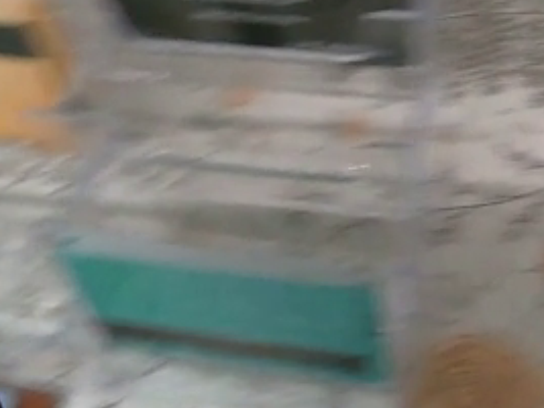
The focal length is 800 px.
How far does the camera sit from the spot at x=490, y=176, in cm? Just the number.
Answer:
27.0
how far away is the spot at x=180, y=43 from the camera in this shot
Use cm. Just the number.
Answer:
22.8
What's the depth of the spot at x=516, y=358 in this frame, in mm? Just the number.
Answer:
241
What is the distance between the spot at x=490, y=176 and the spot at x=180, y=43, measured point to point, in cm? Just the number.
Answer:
11.6
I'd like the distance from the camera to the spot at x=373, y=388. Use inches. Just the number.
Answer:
9.7
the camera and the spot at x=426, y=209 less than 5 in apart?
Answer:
No
